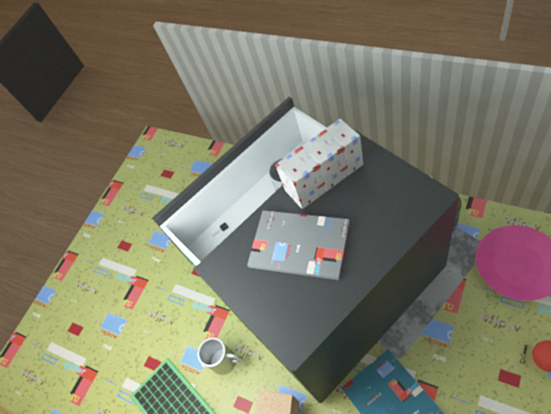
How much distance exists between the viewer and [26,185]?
2682mm

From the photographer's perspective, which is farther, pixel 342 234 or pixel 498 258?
pixel 498 258

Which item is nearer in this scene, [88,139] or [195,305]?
[195,305]

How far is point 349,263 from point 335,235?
62 millimetres

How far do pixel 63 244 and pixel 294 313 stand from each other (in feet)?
6.087

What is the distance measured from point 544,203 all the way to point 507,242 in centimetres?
53.2

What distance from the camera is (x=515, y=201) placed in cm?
170.6

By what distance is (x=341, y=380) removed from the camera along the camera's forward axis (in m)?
1.155

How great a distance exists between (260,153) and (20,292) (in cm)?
169.9

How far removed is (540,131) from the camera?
4.544ft

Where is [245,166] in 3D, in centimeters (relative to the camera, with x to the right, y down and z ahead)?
(-7.4, -10.2, 121.8)

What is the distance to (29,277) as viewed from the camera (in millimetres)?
2359

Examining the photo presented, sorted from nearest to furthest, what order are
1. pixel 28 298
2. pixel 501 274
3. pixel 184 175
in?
pixel 501 274 → pixel 184 175 → pixel 28 298

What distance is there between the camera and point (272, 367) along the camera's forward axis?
1216 millimetres

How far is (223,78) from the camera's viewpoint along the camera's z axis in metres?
1.778

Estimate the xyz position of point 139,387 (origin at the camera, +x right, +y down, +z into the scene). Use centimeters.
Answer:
(-34.9, 46.4, 125.1)

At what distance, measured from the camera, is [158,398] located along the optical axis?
122.2 centimetres
